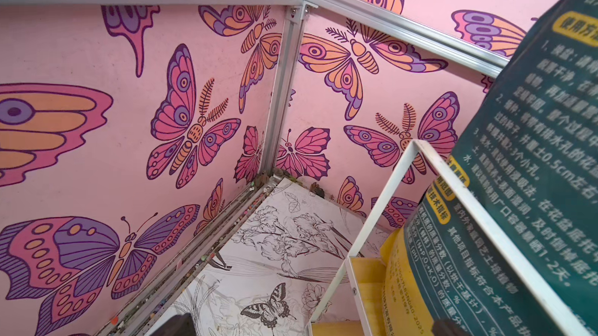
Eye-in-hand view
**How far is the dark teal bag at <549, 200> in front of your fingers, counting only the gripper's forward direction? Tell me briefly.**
Around 0.042 metres forward.

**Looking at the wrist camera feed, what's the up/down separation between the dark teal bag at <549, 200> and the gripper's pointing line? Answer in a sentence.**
I'd say 0.029 metres up.

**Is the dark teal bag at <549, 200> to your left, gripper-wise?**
No

